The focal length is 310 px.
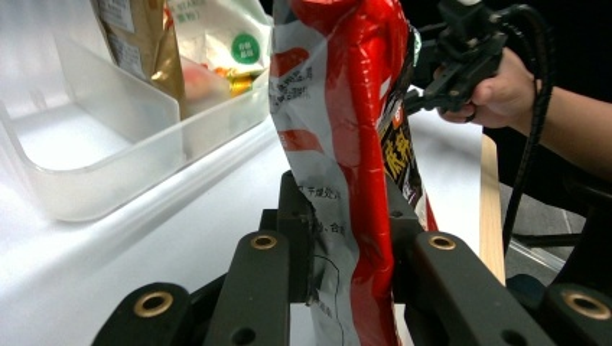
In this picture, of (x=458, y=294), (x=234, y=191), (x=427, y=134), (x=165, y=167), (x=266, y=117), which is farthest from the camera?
(x=427, y=134)

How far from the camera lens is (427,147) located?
39.0cm

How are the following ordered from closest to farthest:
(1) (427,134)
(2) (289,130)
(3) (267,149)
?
(2) (289,130), (3) (267,149), (1) (427,134)

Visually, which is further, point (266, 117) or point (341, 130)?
point (266, 117)

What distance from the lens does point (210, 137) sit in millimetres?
252

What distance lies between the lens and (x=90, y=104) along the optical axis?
0.26 meters

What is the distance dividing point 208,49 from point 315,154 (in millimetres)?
226

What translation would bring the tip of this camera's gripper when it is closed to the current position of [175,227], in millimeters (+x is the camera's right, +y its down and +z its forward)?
(-96, 28, 93)

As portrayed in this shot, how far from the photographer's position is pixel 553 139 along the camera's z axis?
350 mm

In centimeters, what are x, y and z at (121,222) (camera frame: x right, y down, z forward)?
(-11.7, 3.1, 19.8)

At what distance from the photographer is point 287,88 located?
7.5cm

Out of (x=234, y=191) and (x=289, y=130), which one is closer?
(x=289, y=130)

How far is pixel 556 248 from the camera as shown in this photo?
4.780 ft

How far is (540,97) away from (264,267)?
366 mm

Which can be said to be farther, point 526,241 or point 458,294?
point 526,241

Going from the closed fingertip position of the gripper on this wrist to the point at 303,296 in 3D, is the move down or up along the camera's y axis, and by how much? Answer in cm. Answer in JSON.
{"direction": "down", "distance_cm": 2.5}

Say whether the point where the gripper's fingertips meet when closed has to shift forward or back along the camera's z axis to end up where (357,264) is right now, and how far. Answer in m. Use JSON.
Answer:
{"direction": "back", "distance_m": 0.037}

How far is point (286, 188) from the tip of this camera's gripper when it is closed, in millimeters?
25

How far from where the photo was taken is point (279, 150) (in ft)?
0.98

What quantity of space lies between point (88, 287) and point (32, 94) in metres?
0.17

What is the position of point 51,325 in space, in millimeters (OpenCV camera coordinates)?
(-122, 73, 149)

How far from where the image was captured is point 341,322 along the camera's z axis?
84mm

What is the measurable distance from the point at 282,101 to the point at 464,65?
0.28 m

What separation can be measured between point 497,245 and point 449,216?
0.162 feet

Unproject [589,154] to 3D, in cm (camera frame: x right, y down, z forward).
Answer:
(31.6, -2.0, 34.7)

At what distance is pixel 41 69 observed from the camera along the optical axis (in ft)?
0.79

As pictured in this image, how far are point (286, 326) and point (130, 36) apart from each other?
7.88 inches
